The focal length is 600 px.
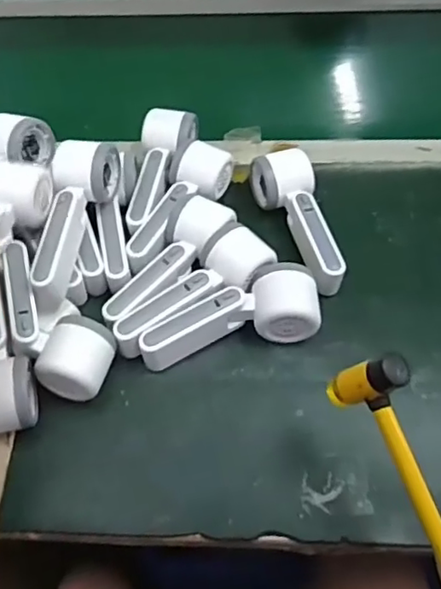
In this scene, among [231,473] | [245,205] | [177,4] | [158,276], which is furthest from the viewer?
[177,4]

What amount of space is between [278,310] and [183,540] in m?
0.202

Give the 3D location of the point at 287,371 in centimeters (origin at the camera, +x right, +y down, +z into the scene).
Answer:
(6.0, 6.8, 55.0)

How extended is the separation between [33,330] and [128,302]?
88 millimetres

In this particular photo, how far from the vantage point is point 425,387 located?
0.541 meters

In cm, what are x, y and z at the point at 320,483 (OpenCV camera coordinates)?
(7.8, 14.7, 49.1)

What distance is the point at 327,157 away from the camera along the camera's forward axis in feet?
2.289

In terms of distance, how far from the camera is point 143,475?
0.493 metres

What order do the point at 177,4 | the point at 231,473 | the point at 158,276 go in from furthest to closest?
the point at 177,4, the point at 158,276, the point at 231,473

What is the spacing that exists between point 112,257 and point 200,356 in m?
0.128

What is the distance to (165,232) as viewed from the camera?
23.25 inches

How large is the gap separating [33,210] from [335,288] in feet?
0.968

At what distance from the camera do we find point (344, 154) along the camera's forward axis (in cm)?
70.2

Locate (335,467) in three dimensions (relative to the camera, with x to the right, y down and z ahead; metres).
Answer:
(0.091, 0.137, 0.499)

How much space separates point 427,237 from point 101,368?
366mm

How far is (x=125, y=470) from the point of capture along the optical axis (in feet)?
1.626

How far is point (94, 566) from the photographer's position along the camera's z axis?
2.295 feet

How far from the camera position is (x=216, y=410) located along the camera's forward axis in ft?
1.713

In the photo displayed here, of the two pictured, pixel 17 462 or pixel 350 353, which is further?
pixel 350 353

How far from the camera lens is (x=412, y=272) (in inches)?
24.27

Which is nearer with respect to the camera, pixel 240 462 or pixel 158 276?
pixel 240 462

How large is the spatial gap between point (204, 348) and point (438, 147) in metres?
0.397
